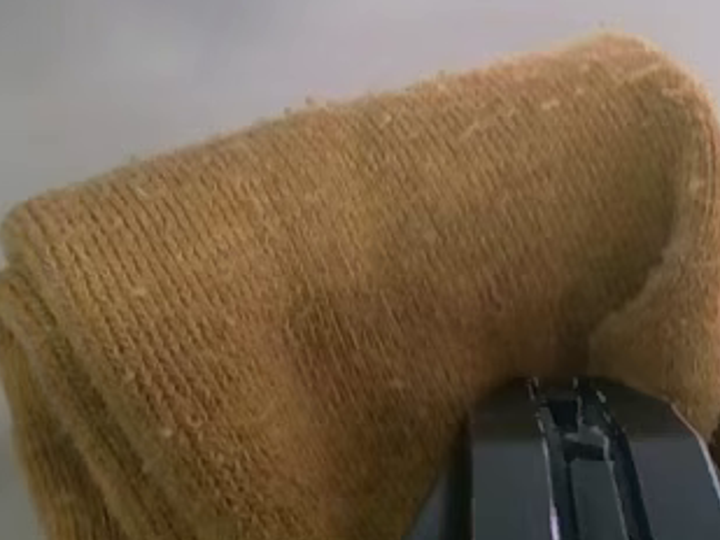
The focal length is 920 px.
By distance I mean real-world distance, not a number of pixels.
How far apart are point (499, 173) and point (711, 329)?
0.028 meters

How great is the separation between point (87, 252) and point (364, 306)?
0.026m

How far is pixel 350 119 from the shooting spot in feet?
0.321

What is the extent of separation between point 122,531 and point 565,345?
48 millimetres

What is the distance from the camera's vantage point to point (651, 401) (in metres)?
0.088

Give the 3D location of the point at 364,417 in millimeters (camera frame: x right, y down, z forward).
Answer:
(1, 15, 91)

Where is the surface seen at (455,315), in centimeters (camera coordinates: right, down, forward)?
(1.0, 0.5, 9.4)

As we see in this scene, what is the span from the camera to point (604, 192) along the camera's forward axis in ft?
0.317

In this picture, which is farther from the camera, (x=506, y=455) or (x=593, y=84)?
(x=593, y=84)

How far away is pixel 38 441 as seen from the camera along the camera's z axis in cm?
9.0

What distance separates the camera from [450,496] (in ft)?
0.243

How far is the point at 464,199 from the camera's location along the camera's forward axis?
0.313 ft

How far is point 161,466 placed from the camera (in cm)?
8.2

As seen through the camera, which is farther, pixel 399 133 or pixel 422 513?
pixel 399 133

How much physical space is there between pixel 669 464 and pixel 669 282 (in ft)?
0.086

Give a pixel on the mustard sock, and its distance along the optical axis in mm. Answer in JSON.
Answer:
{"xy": [360, 336], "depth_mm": 92}

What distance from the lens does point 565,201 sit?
0.316 ft

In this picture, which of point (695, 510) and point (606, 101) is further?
point (606, 101)
